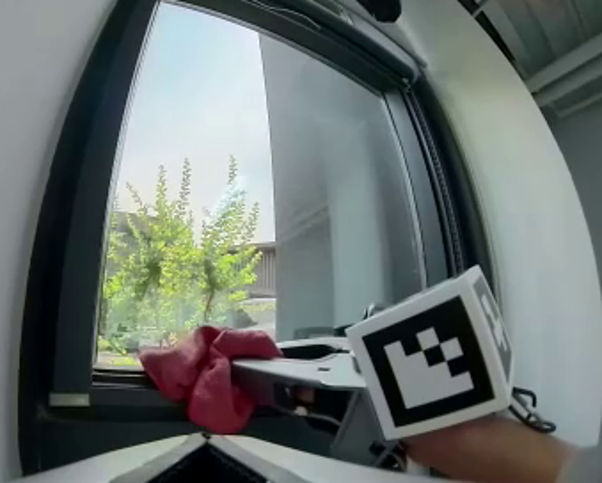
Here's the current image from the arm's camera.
Input: How far back from the lens is pixel (x=80, y=276)? Write numbers in words.
Output: sixteen centimetres
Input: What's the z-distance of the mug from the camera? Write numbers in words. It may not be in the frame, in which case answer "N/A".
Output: N/A
